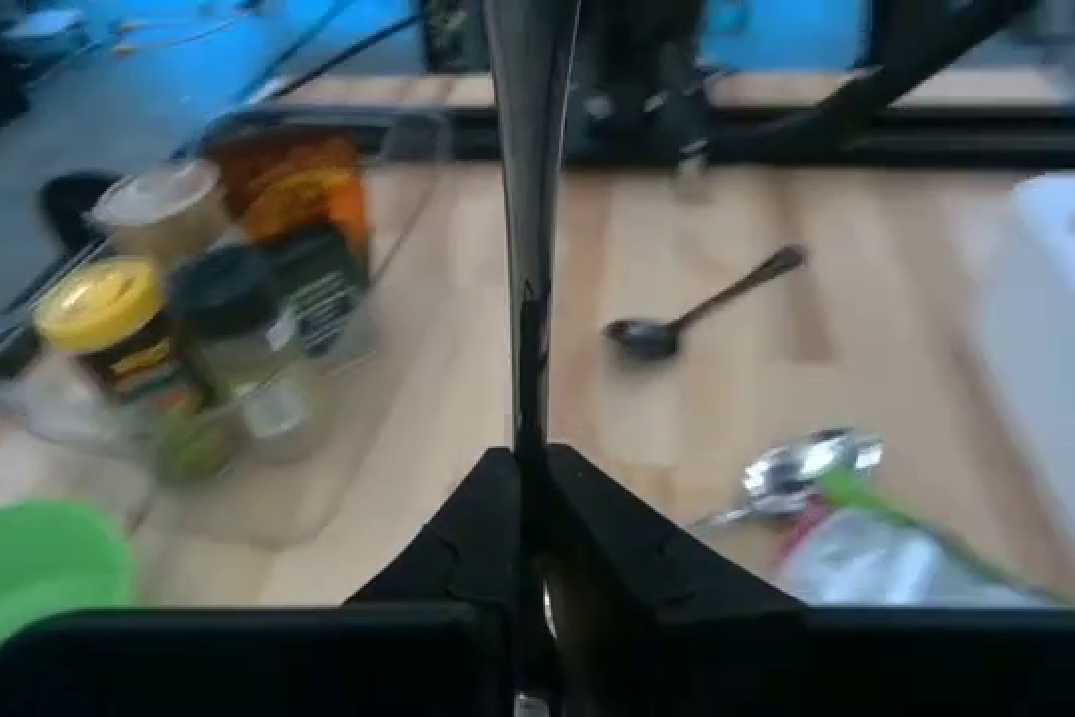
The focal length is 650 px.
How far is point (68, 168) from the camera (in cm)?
267.3
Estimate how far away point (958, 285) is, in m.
0.38
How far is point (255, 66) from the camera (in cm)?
330.2
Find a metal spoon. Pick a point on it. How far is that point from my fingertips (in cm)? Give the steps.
Where the fingertips would meet: at (535, 477), depth: about 11.0 cm
Metal spoon: at (779, 478), depth: about 28.4 cm
Ahead = object depth - fingertip depth = 28.4 - 11.0 = 17.4 cm
Right of the fingertips: about 12.4 cm
Down from the fingertips: about 3.1 cm
Total distance = sqrt(ahead^2 + right^2 + down^2) = sqrt(17.4^2 + 12.4^2 + 3.1^2) = 21.6 cm
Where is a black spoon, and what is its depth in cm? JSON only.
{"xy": [645, 337], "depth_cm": 35.7}
